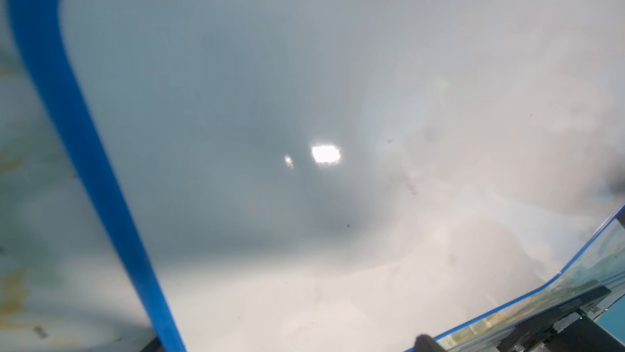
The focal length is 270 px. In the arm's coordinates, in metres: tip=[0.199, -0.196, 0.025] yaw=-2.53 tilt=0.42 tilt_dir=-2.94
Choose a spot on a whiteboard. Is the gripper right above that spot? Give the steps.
Whiteboard: at (359, 149)
Going straight down, the gripper lands at: (269, 312)
Offset right in the picture ≈ 0.029 m
Offset up in the picture ≈ 0.062 m
Picture right, in the arm's axes = (cos(yaw), sin(yaw)) = (cos(-2.53), sin(-2.53)) = (-0.819, -0.574)
Picture up, in the arm's axes = (-sin(yaw), cos(yaw)) = (0.574, -0.819)
Move = offset right × picture right + offset up × picture up = 0.029 × (-0.819, -0.574) + 0.062 × (0.574, -0.819) = (0.012, -0.067) m
New position = tip + move = (0.199, -0.196) + (0.012, -0.067) = (0.211, -0.263) m
Length of the move = √(0.012² + (-0.067)²) = 0.068 m
Lined up (within 0.02 m)? 0.068 ≥ 0.02, so no
